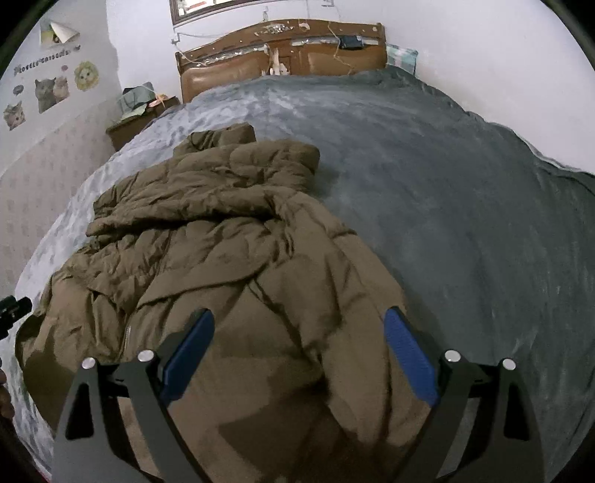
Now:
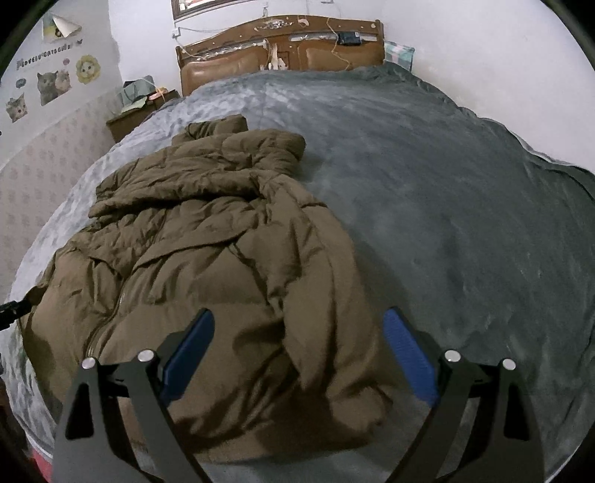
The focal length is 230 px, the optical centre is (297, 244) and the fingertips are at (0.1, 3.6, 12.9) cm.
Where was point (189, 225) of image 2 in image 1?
[198, 252]
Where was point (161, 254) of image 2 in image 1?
[170, 293]
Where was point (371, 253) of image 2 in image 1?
[401, 281]
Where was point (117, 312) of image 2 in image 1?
[123, 355]
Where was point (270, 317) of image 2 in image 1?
[310, 374]
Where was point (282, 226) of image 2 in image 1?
[312, 263]
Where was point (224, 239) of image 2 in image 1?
[243, 276]
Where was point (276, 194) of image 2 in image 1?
[295, 216]
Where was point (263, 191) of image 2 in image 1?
[280, 213]
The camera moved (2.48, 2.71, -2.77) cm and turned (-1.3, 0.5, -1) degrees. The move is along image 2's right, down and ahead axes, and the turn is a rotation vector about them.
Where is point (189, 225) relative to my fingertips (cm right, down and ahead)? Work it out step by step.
Match in image 1: (198, 252)
Lens distortion: too large to triangulate
Depth ≈ 28.4 cm
Right of the camera ≈ -14.6 cm
Down from the camera ≈ -2.6 cm
From the fingertips = (right, down, depth) - fingertips = (-14.6, -2.6, 28.4) - (0.1, 3.6, 12.9) = (-14.7, -6.2, 15.5) cm
Would the fingertips close on that exact spot? no
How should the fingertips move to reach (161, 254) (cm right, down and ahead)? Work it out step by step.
Match in image 1: (170, 293)
Lens distortion: too large to triangulate
Depth ≈ 21.1 cm
Right of the camera ≈ -14.3 cm
Down from the camera ≈ 1.1 cm
From the fingertips = (right, down, depth) - fingertips = (-14.3, 1.1, 21.1) - (0.1, 3.6, 12.9) = (-14.4, -2.5, 8.2) cm
Would the fingertips close on that exact spot? no
